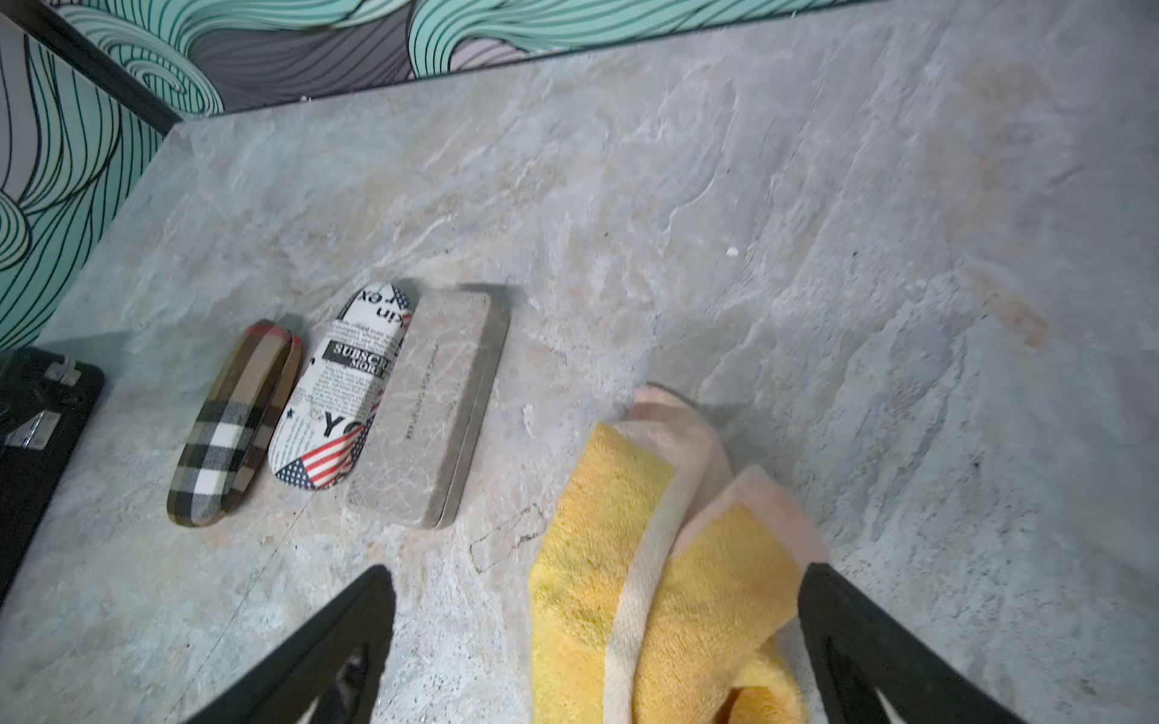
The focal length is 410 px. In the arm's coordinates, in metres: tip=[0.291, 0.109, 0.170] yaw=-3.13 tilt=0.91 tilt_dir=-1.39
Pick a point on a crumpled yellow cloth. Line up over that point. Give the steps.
Crumpled yellow cloth: pixel (708, 596)
Going straight down, the gripper lands at: (648, 578)
Error right in the picture ≈ 0.025 m
Error up in the picture ≈ -0.006 m
Picture right, in the arm's axes = (cos(yaw), sin(yaw)) = (cos(-3.13), sin(-3.13)) = (-1.000, -0.012)
Picture up, in the arm's axes = (-sin(yaw), cos(yaw)) = (0.012, -1.000)
Move = error right × picture right + error up × picture up = 0.025 × (-1.000, -0.012) + (-0.006) × (0.012, -1.000) = (-0.025, 0.006) m
Goal = tip + move = (0.291, 0.109) + (-0.025, 0.006) = (0.266, 0.115) m
Length of the move = √((-0.025)² + 0.006²) = 0.026 m
Already lined up (within 0.02 m)? 0.026 ≥ 0.02, so no
